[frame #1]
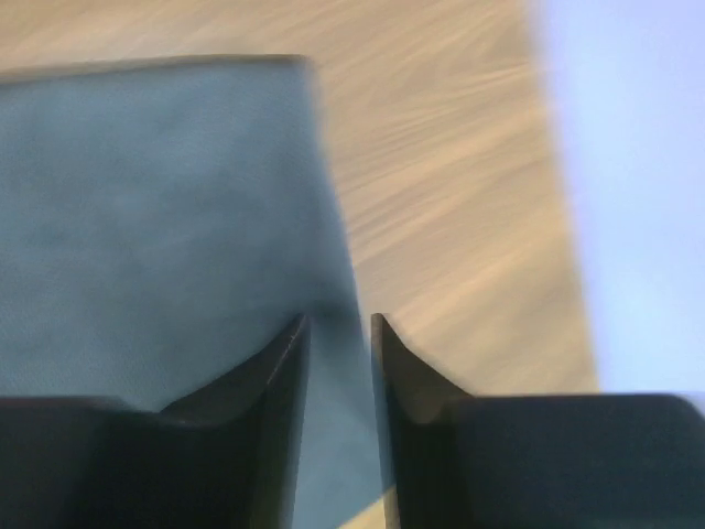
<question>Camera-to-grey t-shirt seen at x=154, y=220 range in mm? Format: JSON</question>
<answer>{"value_mm": 147}</answer>
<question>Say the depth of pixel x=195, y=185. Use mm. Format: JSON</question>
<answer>{"value_mm": 150}</answer>
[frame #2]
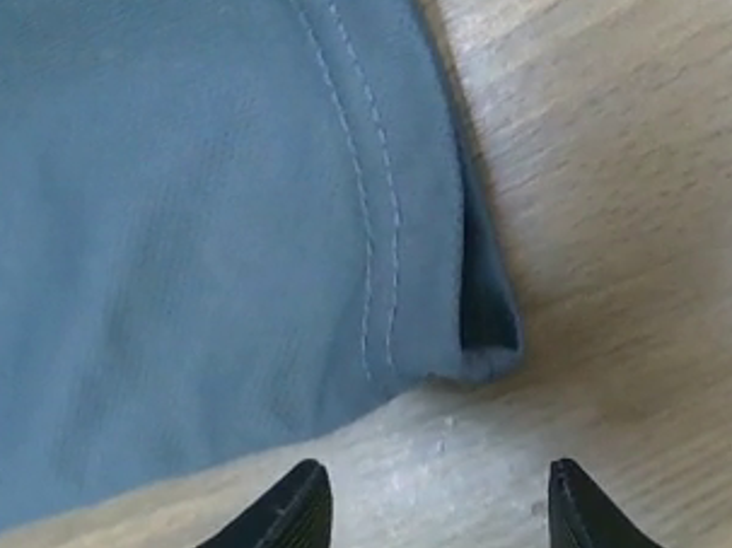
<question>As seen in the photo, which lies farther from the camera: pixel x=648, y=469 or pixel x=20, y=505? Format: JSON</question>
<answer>{"value": "pixel x=20, y=505"}</answer>
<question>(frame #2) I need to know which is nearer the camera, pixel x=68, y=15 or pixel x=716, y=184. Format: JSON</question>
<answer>{"value": "pixel x=716, y=184"}</answer>
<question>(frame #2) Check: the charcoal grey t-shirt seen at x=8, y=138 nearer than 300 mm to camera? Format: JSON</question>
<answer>{"value": true}</answer>
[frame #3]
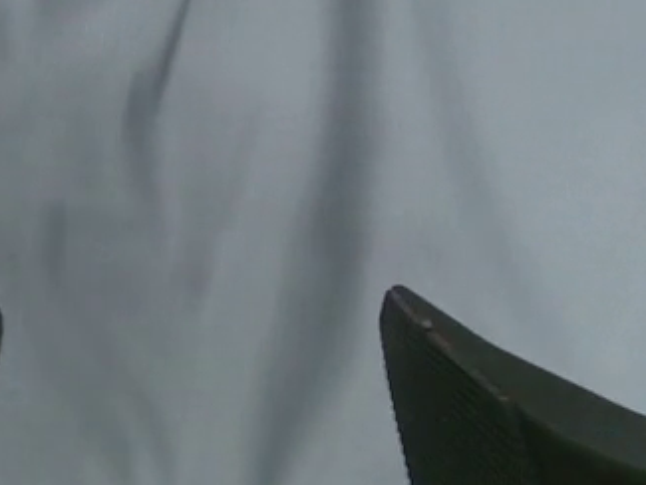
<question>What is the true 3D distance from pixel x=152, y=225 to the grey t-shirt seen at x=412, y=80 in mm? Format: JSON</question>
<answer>{"value_mm": 90}</answer>
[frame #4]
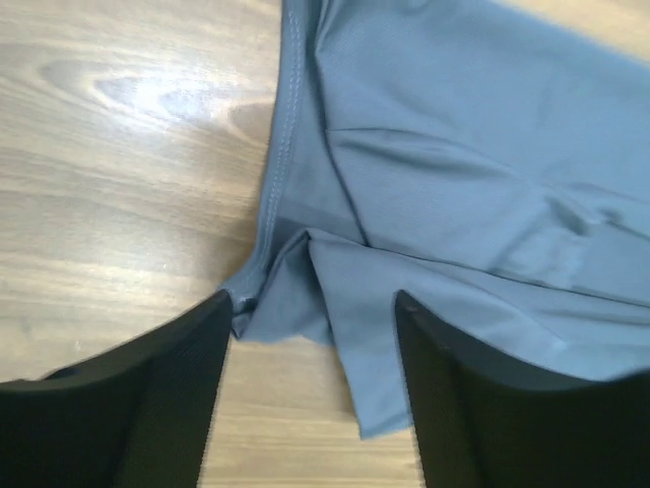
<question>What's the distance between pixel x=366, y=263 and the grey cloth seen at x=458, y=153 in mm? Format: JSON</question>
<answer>{"value_mm": 85}</answer>
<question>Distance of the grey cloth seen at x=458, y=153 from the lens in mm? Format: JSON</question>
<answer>{"value_mm": 234}</answer>
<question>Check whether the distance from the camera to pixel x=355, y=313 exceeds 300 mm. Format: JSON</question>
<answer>{"value": false}</answer>
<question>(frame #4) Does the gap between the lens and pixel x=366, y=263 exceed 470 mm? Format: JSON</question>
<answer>{"value": false}</answer>
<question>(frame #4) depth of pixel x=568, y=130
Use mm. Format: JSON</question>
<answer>{"value_mm": 247}</answer>
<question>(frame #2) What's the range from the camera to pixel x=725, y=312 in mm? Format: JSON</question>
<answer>{"value_mm": 146}</answer>
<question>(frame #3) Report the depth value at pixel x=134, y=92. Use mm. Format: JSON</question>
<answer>{"value_mm": 216}</answer>
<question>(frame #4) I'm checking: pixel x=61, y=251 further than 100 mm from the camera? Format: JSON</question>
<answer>{"value": true}</answer>
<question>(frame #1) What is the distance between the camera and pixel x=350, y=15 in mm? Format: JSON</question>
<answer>{"value_mm": 172}</answer>
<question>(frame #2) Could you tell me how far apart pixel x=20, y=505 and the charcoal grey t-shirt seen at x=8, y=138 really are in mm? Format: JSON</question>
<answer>{"value_mm": 77}</answer>
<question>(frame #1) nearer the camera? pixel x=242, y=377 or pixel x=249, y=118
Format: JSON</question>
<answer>{"value": "pixel x=242, y=377"}</answer>
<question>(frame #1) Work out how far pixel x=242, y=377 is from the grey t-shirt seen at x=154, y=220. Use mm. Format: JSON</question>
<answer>{"value_mm": 81}</answer>
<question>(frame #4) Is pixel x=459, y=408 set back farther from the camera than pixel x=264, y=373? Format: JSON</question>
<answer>{"value": false}</answer>
